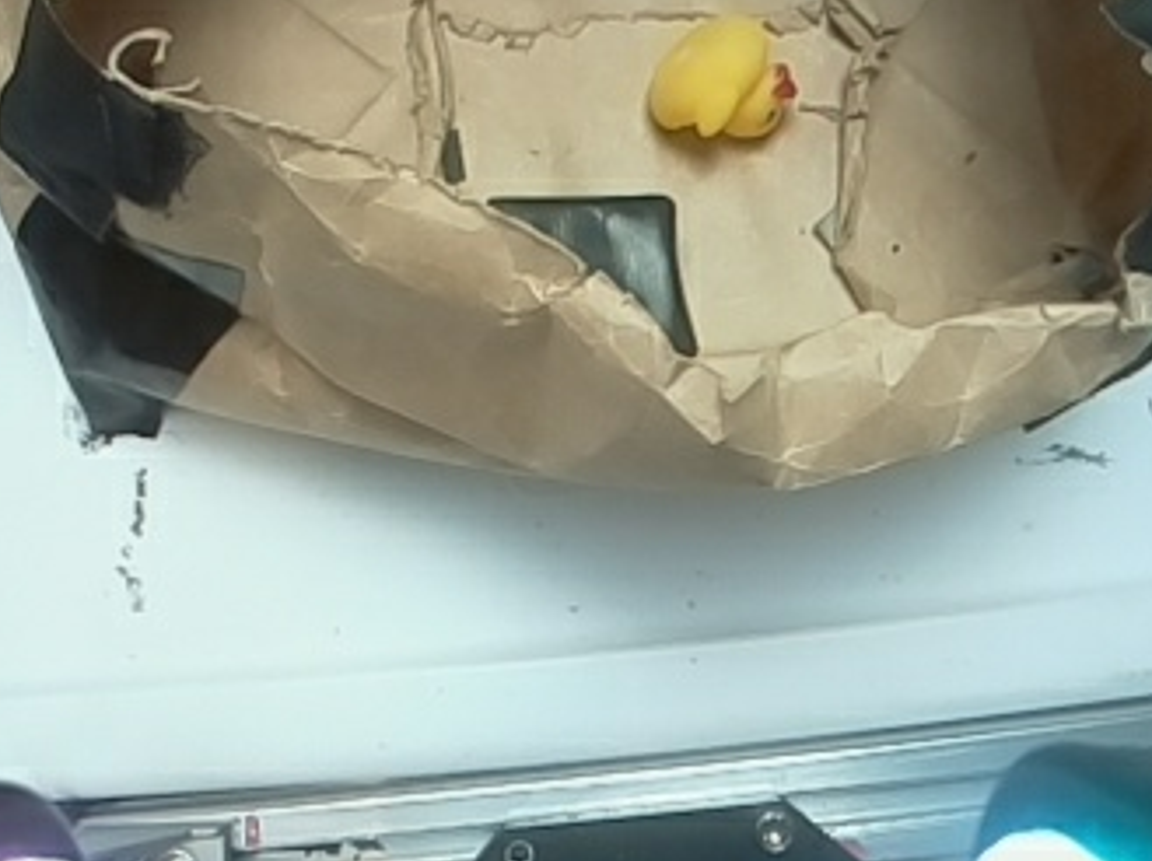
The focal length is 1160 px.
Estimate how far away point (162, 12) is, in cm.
29.5
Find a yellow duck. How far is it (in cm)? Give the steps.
Pixel: (719, 82)
Edges: (678, 42), (767, 131)
Size in the image = √((767 - 678)² + (131 - 42)²) = 126 px
Real size ≈ 3.1 cm
Distance from the camera = focal length · real size / size in the image = 1160 · 3.1 / 126 = 28.5 cm
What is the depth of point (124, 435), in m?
0.29
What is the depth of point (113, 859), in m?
0.28
